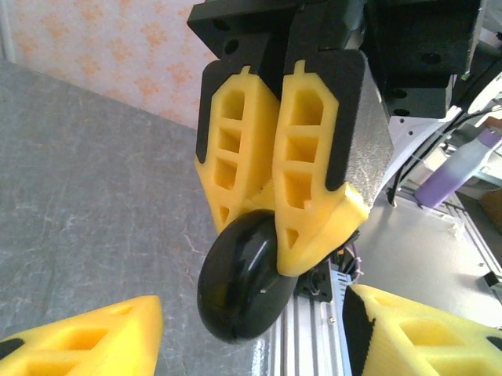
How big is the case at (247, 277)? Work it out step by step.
Physical span ≈ 3.8 cm
Edges: (213, 334), (275, 231)
Span in the image = √((275 − 213)² + (334 − 231)²) = 120 px
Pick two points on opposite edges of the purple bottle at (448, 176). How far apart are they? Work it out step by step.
Physical span ≈ 25.3 cm
Edges: (419, 204), (497, 132)
Span in the image = √((497 − 419)² + (204 − 132)²) = 106 px
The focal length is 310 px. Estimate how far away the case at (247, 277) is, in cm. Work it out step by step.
Depth = focal length × physical span / span in the image = 310 × 3.8 / 120 = 9.8 cm
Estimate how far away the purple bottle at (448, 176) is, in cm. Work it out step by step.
Depth = focal length × physical span / span in the image = 310 × 25.3 / 106 = 74.0 cm
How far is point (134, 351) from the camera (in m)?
0.073
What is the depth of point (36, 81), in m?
0.662
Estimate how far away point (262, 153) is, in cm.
11.0
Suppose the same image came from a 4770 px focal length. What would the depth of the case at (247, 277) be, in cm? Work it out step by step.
Depth = focal length × physical span / span in the image = 4770 × 3.8 / 120 = 151.1 cm
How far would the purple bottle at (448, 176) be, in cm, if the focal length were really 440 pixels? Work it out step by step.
Depth = focal length × physical span / span in the image = 440 × 25.3 / 106 = 105.0 cm
